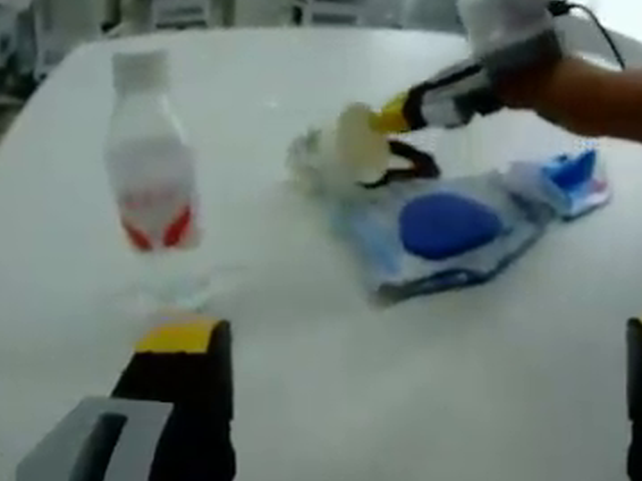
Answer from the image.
(1) Pixel [231, 52] or pixel [514, 340]: which one is farther away from the camera? Return JSON.
Solution: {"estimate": "pixel [231, 52]"}
(2) I'm checking: pixel [167, 6] further than 40 inches from the camera? Return JSON.
Solution: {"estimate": true}
(3) What's the distance to pixel [251, 154] from the camera position (inches)? Return JSON.
Solution: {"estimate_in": 17.1}
